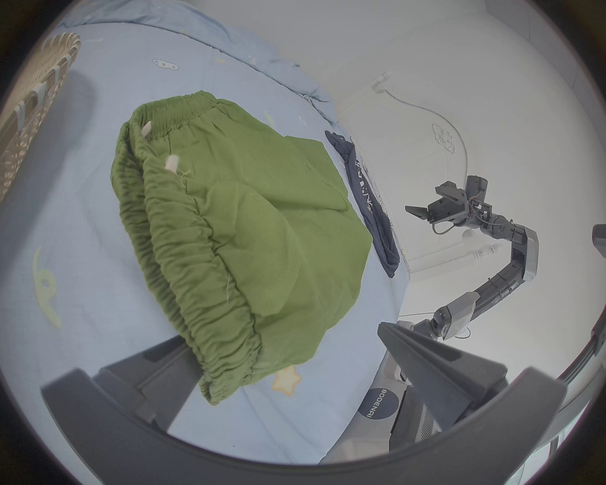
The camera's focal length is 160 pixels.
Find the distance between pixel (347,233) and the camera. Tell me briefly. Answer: I'd say 33.3 cm.
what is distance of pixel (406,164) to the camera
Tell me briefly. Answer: Estimated at 83.5 cm.
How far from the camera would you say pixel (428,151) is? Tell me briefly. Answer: Somewhere near 74.3 cm.
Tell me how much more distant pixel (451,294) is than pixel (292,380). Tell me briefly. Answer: Depth difference is 43.0 cm.
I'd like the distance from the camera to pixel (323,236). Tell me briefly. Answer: Somewhere near 25.3 cm.
